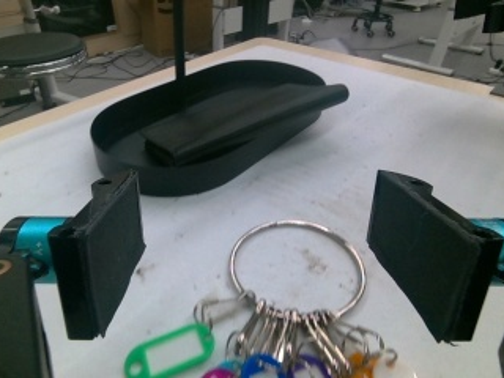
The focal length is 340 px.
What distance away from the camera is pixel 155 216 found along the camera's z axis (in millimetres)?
262

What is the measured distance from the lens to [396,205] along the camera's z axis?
94 millimetres

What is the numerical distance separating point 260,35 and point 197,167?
1.286 metres

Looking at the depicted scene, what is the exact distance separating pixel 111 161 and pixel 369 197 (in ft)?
0.709

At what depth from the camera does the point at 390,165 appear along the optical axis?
33.7 cm

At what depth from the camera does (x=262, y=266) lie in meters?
0.231

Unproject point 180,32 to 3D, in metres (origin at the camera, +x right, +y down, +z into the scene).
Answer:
(-0.077, -0.169, 0.362)

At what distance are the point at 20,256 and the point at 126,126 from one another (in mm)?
319

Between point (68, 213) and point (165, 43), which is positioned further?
point (165, 43)

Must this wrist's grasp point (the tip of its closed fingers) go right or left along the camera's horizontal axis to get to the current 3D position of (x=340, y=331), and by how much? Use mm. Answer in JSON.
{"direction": "right", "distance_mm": 49}

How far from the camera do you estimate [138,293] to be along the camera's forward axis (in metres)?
0.207

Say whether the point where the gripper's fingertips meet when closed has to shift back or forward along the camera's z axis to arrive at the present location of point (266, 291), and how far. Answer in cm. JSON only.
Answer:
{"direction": "forward", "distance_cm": 10.1}

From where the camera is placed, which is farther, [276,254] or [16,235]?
[276,254]

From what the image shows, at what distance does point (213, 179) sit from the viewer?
0.286 metres

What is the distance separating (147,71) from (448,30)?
202.4 centimetres

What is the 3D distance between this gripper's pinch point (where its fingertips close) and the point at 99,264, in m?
0.054

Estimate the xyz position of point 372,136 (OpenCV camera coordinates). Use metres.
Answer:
(0.130, -0.057, 0.383)

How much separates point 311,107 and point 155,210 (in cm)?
17.1

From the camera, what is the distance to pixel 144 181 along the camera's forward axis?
268 millimetres

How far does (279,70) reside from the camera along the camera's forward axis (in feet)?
1.544

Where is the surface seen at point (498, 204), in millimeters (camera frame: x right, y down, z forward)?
(205, 13, 300)

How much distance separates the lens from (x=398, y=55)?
8.857ft

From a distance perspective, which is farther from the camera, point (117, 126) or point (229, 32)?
point (229, 32)

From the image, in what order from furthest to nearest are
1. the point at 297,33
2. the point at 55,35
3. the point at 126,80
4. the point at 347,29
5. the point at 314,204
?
the point at 347,29 > the point at 297,33 > the point at 126,80 > the point at 55,35 > the point at 314,204

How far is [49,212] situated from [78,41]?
971 mm

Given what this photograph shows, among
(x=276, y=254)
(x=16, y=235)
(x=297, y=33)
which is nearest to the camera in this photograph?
(x=16, y=235)

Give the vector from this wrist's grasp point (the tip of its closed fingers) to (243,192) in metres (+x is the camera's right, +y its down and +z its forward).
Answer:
(-0.008, -0.004, 0.177)
